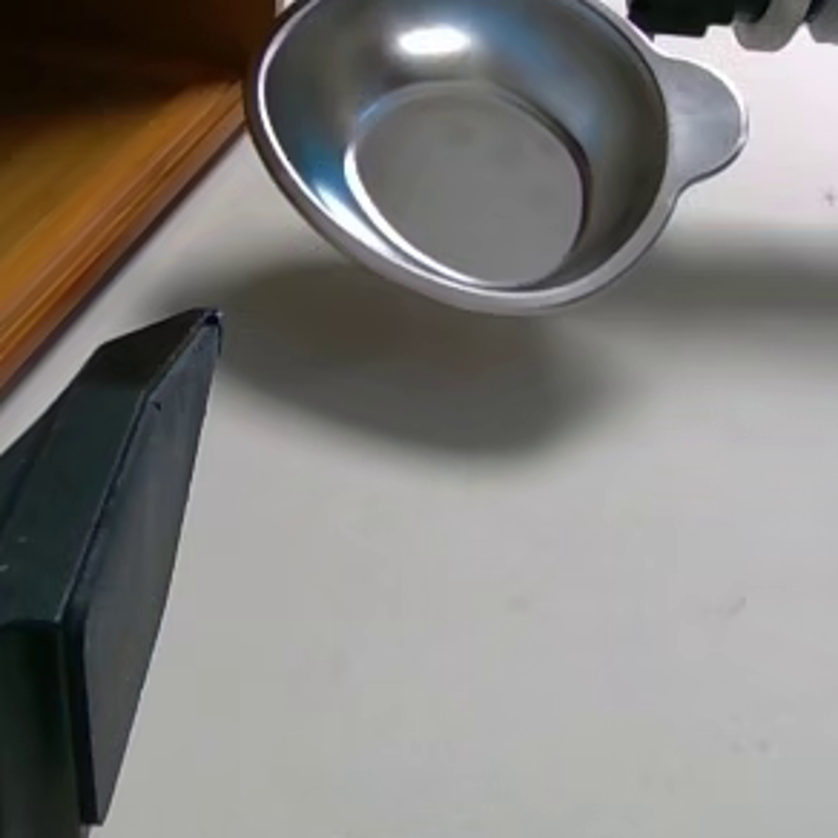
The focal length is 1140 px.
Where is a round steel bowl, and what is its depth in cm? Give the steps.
Pixel: (480, 133)
Opposite edges: (287, 10), (651, 240)
Size in pixels = √((651 - 287)² + (240 - 10)²) = 431 px
Actual size ≈ 13.6 cm
Depth = focal length · actual size / size in pixels = 1140 · 13.6 / 431 = 36.0 cm
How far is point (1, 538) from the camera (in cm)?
7.2
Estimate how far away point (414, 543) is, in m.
0.30
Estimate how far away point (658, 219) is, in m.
0.34
